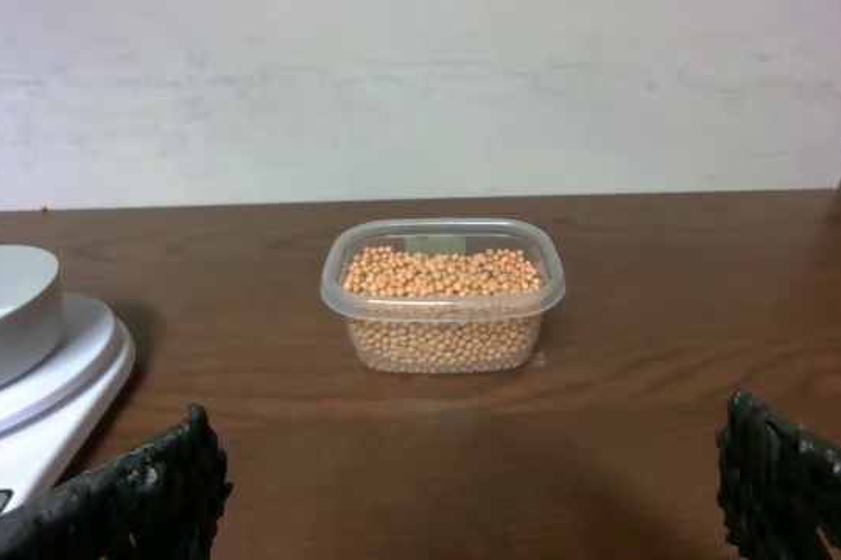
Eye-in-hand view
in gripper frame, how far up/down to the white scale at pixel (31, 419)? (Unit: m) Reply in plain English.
In the end effector's frame, the vertical correction needed to align with the white scale at pixel (31, 419) is 0.121 metres down.
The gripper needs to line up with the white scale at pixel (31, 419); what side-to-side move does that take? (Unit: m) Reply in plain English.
The sideways correction needed to align the end effector with the white scale at pixel (31, 419) is 0.245 metres left.
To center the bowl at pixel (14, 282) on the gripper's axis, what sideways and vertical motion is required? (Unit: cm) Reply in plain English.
To center the bowl at pixel (14, 282) on the tool axis, the gripper moves 29.6 centimetres left and 6.9 centimetres down.
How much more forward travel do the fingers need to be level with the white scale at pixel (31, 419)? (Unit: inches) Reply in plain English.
The white scale at pixel (31, 419) lies ahead of the gripper tips, along the gripper axis, by 6.0 inches.
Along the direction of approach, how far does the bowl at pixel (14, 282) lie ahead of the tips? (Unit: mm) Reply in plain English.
Only counting the approach direction, the bowl at pixel (14, 282) is forward of the fingertip plane by 225 millimetres.
